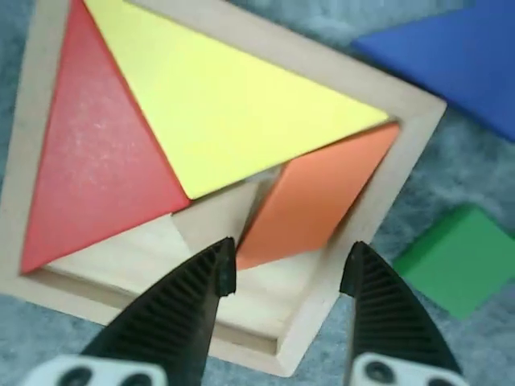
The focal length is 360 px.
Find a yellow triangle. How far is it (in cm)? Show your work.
Pixel: (229, 116)
Edge pixels: (182, 185), (239, 51)
Size in the image = sqrt((239 - 182)**2 + (185 - 51)**2) = 146 px
True size ~ 4.8 cm
Depth = focal length * true size / size in the image = 360 * 4.8 / 146 = 11.8 cm
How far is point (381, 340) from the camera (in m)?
0.082
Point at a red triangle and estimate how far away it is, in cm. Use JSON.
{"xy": [106, 181], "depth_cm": 12.6}
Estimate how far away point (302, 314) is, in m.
0.149
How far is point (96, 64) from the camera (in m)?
0.112
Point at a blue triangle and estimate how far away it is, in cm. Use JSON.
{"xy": [456, 54], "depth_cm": 11.2}
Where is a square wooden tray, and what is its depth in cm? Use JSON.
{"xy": [269, 323], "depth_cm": 15.1}
